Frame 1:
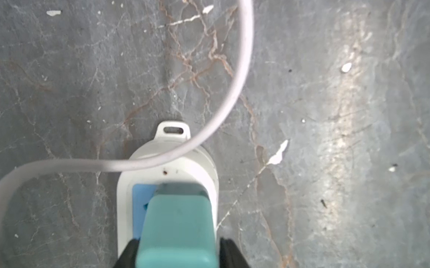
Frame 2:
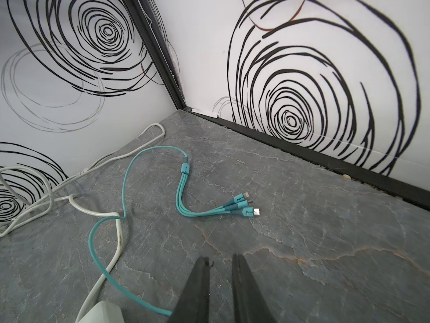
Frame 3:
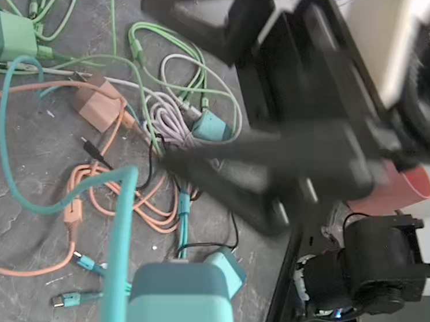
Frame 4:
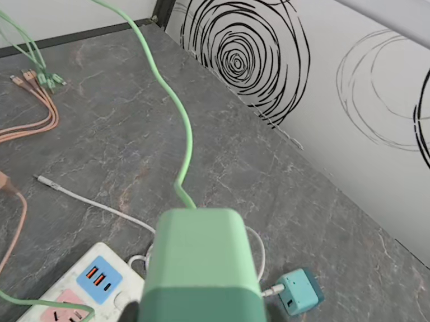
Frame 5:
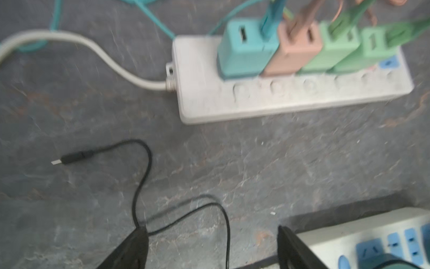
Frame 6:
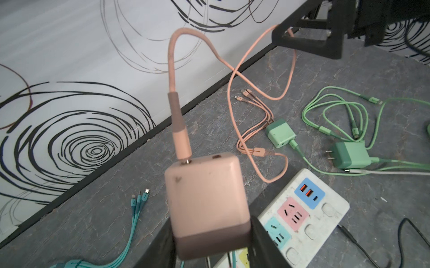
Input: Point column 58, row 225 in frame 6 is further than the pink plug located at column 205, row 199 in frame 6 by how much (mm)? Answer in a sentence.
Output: It's 234 mm deeper.
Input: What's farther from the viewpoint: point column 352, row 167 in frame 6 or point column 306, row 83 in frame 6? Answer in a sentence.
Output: The more distant is point column 306, row 83 in frame 6.
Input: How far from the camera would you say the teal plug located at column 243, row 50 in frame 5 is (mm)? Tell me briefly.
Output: Around 133 mm.
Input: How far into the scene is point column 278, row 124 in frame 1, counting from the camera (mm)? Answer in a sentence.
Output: That's 143 mm.
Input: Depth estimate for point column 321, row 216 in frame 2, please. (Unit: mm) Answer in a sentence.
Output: I'd estimate 200 mm.
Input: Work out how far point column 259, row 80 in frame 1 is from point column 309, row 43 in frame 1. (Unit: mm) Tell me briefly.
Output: ~30 mm
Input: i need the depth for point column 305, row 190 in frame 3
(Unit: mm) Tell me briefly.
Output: About 169 mm from the camera.
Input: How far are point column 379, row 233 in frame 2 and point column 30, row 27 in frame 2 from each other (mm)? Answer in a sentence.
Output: My estimate is 710 mm.
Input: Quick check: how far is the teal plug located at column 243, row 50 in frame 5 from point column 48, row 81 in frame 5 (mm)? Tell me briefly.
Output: Straight line: 186 mm.
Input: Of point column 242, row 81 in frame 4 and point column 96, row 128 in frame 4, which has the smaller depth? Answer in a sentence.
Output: It's point column 96, row 128 in frame 4.
